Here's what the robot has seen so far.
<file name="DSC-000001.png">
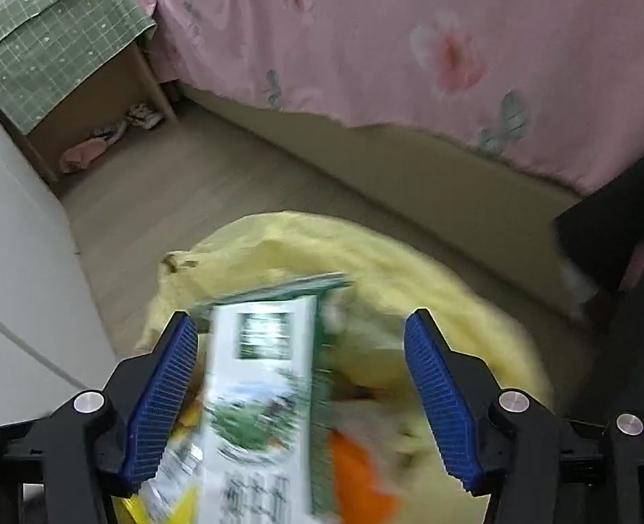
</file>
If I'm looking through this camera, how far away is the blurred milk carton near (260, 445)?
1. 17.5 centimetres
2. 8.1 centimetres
1
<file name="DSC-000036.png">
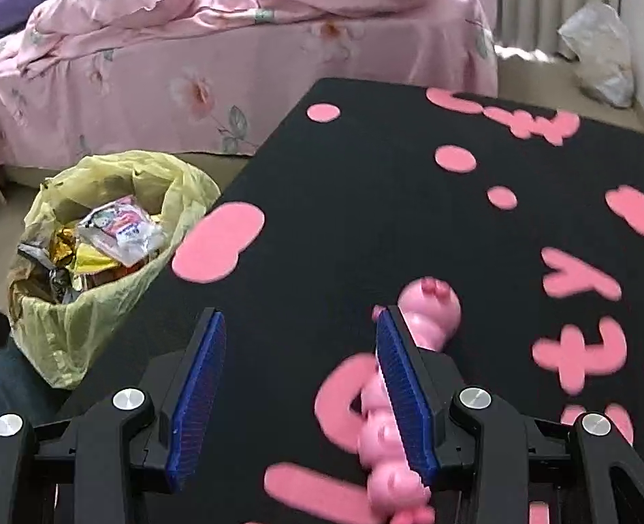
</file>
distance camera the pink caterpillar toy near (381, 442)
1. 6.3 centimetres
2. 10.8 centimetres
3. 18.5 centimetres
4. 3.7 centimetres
3
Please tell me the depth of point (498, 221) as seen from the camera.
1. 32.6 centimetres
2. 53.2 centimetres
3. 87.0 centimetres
1
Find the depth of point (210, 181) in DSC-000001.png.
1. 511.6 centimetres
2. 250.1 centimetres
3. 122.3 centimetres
3
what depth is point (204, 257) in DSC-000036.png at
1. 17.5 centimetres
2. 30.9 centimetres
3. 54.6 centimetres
2
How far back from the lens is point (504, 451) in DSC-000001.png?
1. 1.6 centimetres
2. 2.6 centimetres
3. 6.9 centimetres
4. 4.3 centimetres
3
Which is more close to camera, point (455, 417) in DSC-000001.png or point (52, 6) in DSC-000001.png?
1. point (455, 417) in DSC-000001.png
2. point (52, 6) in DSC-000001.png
1
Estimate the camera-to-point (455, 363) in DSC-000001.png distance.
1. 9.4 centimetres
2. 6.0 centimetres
1
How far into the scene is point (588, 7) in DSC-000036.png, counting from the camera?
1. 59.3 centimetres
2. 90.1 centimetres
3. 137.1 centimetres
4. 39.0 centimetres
3
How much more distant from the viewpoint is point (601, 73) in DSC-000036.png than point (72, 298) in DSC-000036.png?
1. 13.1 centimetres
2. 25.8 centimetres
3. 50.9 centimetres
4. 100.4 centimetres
4
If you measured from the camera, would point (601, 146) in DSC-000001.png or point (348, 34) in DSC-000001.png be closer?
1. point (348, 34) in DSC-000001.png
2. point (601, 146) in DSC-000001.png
2
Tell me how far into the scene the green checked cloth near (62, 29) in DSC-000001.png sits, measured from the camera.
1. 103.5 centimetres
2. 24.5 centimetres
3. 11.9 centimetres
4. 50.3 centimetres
1
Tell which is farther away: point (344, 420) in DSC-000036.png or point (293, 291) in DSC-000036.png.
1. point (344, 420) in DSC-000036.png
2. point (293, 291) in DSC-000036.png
2
